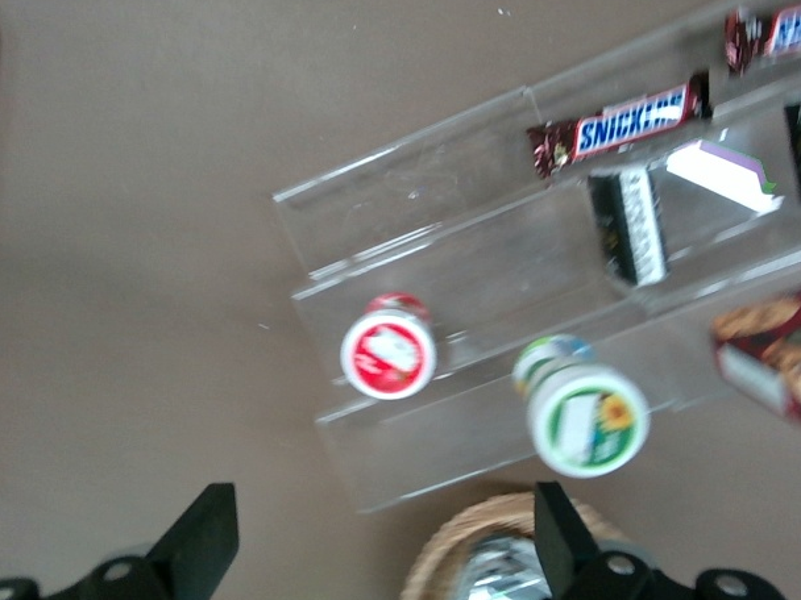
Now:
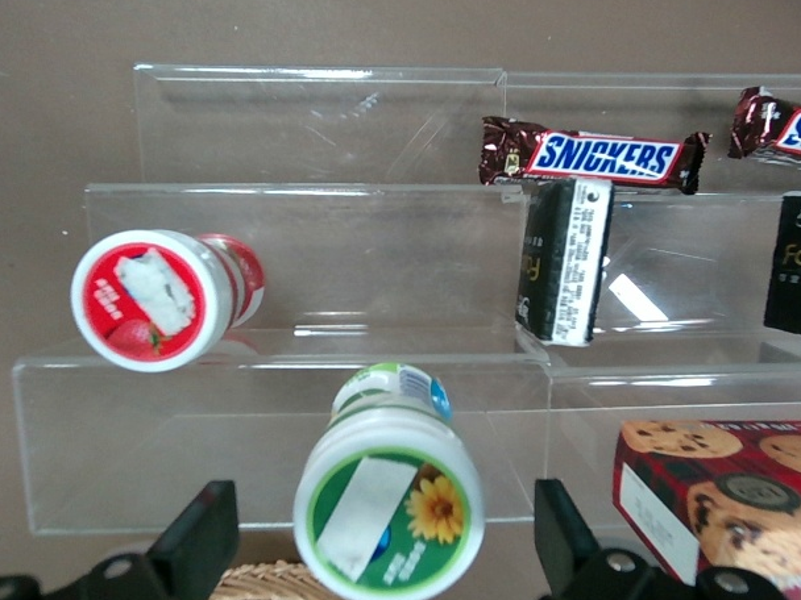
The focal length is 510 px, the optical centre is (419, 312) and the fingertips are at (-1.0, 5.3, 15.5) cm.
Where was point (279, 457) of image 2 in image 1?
[490, 420]
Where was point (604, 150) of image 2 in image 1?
[627, 117]
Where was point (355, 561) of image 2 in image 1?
[578, 454]
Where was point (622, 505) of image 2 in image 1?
[725, 378]
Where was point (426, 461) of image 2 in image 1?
[599, 390]
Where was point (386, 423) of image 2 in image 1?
[569, 377]
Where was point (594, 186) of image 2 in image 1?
[634, 171]
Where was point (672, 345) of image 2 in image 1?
[734, 244]
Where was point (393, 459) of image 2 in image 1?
[581, 395]
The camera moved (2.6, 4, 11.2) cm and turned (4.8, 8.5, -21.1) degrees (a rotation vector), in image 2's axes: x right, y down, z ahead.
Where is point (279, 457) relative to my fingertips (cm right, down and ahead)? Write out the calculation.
In image 1: (490, 420)
Lens distortion: small
Corrected for the turn = (490, 420) rotated by (-4.8, -8.5, 21.1) degrees = (364, 469)
Parallax in x = 364 - 279 = 85 px
Pixels from centre = 364 - 419 = -55 px
Depth = (focal length * move right - pixels from centre * move ahead) / parallax = (510 * 2.6 - (-55) * 11.2) / 85 = (1326 - (-616)) / 85 = 1942 / 85 = 22.8 cm
Right of the camera = (x - centre x) * depth / focal length = (279 - 419) * 22.8 / 510 = -6.3 cm
Down from the camera = (y - centre y) * depth / focal length = (457 - 312) * 22.8 / 510 = 6.5 cm
Offset = (right, down, depth) - fingertips = (-6.3, 6.5, 22.8) - (-1.0, 5.3, 15.5) = (-5.3, 1.2, 7.3) cm
Between the fingers? no
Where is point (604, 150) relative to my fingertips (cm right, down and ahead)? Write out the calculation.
In image 1: (627, 117)
Lens distortion: small
Corrected for the turn = (627, 117) rotated by (-4.8, -8.5, 21.1) degrees = (585, 240)
Parallax in y = 240 - 150 = 90 px
Pixels from centre = 240 - 312 = -72 px
Depth = (focal length * move down - pixels from centre * move ahead) / parallax = (510 * 4 - (-72) * 11.2) / 90 = (2040 - (-806.4)) / 90 = 2846.4 / 90 = 31.6 cm
Right of the camera: about 11.6 cm
Down from the camera: about -10.2 cm
Offset = (right, down, depth) - fingertips = (11.6, -10.2, 31.6) - (-1.0, 5.3, 15.5) = (12.6, -15.5, 16.1) cm
Between the fingers? no
